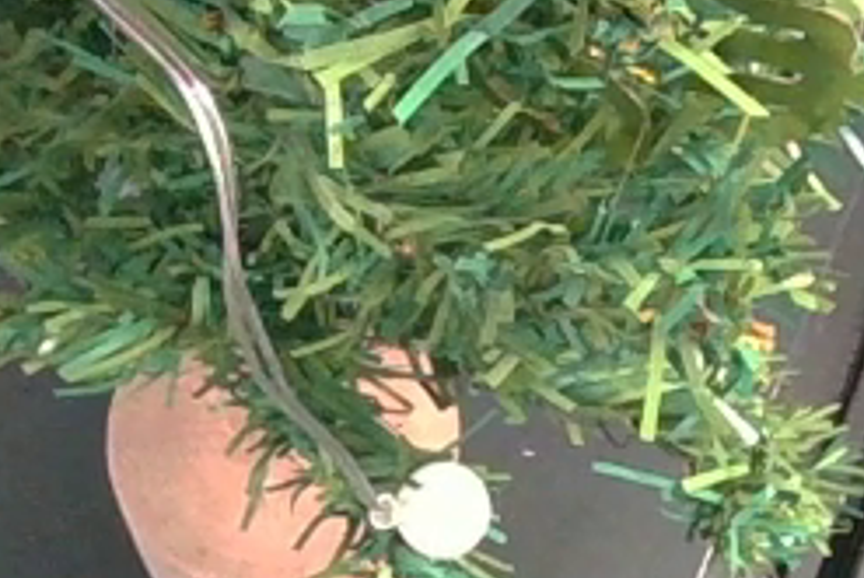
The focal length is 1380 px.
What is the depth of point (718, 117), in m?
0.162
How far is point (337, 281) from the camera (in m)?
0.187
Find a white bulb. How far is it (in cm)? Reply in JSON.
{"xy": [442, 513], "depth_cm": 22.0}
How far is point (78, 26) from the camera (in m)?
0.180
